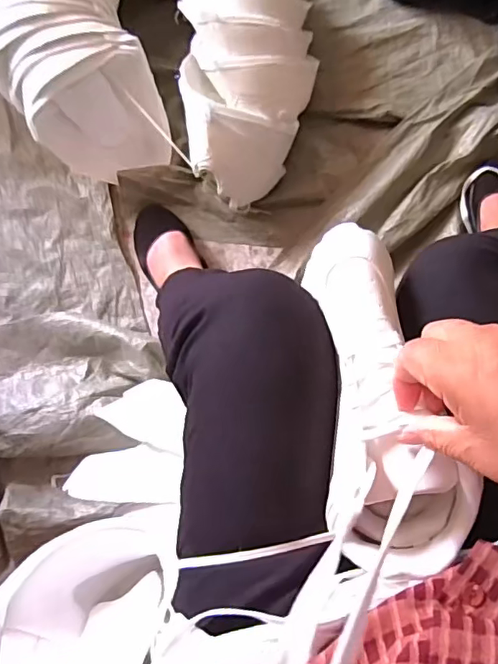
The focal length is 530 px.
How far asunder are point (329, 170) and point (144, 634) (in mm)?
688

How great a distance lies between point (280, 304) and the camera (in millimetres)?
391

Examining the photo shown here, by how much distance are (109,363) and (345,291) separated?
574 mm

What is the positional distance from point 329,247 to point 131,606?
382 millimetres

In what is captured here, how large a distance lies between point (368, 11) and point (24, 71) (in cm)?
56.5

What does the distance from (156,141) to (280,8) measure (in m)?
0.276

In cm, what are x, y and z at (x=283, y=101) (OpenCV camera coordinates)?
(5.6, -34.2, 81.2)

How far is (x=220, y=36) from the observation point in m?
0.789

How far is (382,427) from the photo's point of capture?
0.329 m

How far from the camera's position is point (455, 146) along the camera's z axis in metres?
0.822

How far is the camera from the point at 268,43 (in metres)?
0.795

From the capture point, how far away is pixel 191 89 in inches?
32.07

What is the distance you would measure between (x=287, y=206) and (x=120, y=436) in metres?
0.434

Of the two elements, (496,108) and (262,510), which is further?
(496,108)

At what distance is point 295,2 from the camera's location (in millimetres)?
849

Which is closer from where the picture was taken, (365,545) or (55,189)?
(365,545)

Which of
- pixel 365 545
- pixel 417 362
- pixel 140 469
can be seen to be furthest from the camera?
pixel 140 469

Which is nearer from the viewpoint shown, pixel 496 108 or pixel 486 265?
pixel 486 265

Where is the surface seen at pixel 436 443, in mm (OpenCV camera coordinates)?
(106, 63, 285)

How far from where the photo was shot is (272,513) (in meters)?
0.346

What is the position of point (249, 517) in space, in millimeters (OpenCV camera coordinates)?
(2, 125, 352)

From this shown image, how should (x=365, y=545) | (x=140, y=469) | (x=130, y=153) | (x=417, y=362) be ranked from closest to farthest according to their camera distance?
(x=417, y=362), (x=365, y=545), (x=140, y=469), (x=130, y=153)

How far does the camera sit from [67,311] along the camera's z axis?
0.889 meters
